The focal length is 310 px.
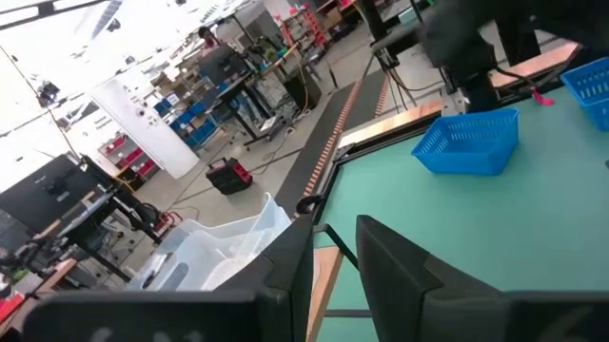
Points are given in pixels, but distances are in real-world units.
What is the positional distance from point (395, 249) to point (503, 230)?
0.43 metres

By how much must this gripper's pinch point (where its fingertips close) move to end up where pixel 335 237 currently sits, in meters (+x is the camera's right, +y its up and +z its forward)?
(0.022, -0.053, 0.247)

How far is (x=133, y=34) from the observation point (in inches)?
156.60

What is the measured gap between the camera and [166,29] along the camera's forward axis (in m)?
4.14

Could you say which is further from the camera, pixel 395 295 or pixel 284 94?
pixel 284 94

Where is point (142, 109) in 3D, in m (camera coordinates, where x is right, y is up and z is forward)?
(-2.335, 0.914, 4.333)

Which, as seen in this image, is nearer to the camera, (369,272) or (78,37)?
(369,272)

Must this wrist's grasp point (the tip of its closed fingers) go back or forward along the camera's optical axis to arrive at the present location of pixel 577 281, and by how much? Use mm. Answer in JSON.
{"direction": "forward", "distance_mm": 220}

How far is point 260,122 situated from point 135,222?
218.2 cm

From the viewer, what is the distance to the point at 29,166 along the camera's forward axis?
3.38 metres

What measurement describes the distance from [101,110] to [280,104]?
242.2 cm

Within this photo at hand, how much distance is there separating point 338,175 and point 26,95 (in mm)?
4246

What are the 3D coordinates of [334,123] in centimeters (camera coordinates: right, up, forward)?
(29.6, 55.3, 338.9)

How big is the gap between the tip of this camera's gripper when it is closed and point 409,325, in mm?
49

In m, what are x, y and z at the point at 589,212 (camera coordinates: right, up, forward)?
(0.347, -0.047, 0.376)

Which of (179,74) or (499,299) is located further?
(179,74)

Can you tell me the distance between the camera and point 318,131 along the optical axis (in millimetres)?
3522

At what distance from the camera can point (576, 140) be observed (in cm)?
46.7

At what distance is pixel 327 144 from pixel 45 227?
255.6 centimetres

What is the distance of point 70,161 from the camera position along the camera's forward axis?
2767 mm

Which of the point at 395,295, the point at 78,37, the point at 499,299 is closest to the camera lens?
the point at 499,299

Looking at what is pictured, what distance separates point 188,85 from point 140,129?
3.060 feet

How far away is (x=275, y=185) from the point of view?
3.03 meters

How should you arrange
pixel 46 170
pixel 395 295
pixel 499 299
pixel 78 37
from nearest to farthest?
pixel 499 299, pixel 395 295, pixel 46 170, pixel 78 37

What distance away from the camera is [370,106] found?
314.4 cm

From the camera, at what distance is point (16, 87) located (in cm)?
337.1

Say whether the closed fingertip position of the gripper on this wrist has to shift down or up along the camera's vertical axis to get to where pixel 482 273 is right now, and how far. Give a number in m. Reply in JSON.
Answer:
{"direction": "down", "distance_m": 0.109}
